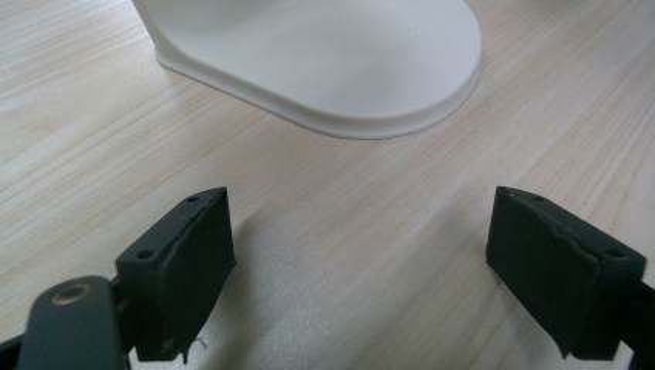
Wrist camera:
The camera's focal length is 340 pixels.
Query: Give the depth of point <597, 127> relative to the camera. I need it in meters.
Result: ~0.131 meters
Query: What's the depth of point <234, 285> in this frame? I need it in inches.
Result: ~4.0 inches
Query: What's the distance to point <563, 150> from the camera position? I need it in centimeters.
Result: ~12.5 centimeters
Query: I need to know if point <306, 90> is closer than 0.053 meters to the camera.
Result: Nope
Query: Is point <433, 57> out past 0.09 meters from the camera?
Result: Yep
